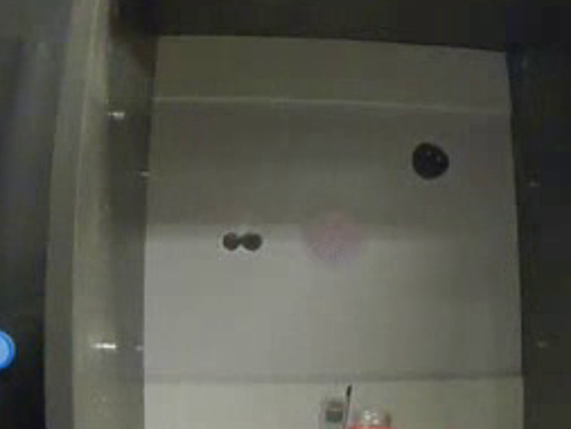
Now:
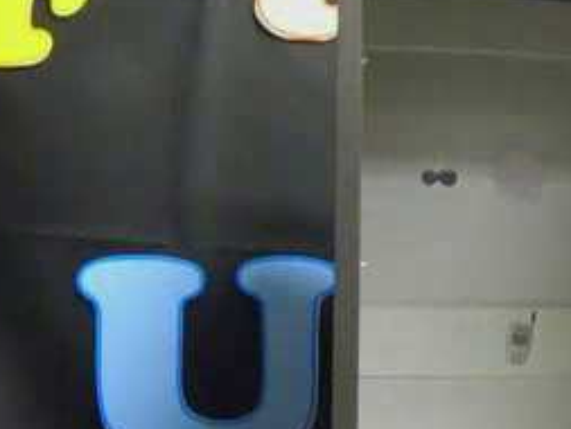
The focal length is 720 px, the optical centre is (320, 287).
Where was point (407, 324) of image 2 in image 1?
[204, 401]
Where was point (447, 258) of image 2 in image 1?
[250, 329]
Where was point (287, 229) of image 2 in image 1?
hidden
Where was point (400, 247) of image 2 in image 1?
[197, 318]
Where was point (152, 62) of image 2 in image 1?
out of view
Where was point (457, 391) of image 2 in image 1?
out of view
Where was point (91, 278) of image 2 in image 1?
out of view
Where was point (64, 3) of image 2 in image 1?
out of view
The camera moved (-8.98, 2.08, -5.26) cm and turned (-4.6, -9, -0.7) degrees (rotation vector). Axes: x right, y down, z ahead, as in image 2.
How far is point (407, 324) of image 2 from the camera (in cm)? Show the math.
In image 1: (204, 401)
Lens distortion: too large to triangulate
Estimated depth ~ 69.4 cm
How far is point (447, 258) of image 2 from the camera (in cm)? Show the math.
In image 1: (250, 329)
Lens distortion: too large to triangulate
Estimated depth ~ 70.9 cm
